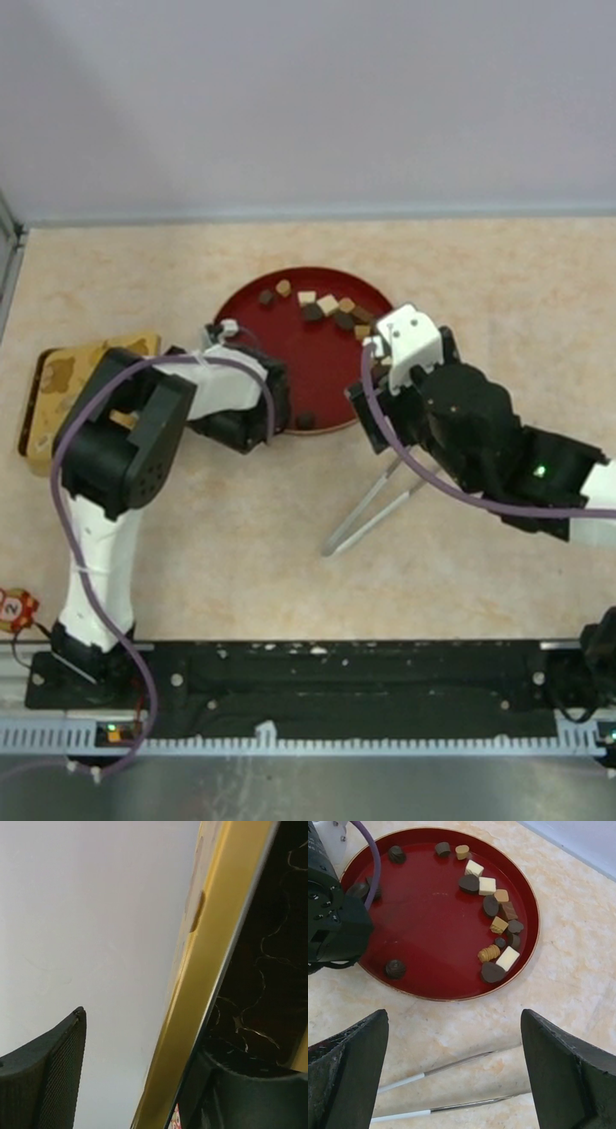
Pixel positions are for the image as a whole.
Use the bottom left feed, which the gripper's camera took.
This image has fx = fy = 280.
### the tilted yellow tin @ (210, 949) less than 10 centimetres from the end effector fingertips
Yes.

